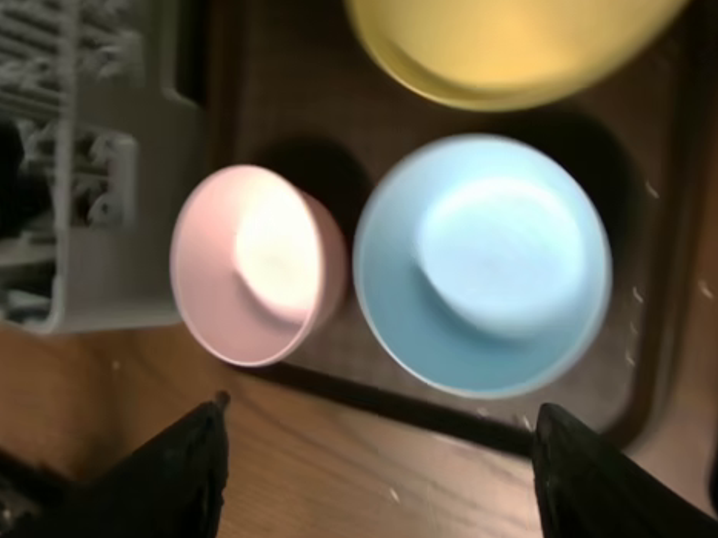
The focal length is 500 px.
1. Which one is more distant from the lens: the point at [277, 111] or the point at [458, 282]?
The point at [277, 111]
2. how far is it the point at [331, 117] to the point at [458, 282]
5.3 in
3. From the point at [277, 111], how far is the point at [618, 235]?
9.0 in
4. How far away from the viewer does the point at [331, 117] sit?
12.6 in
5. Estimate depth: the point at [618, 235].
9.4 in
6. The point at [638, 49] further away than the point at [13, 122]? True or false?
False
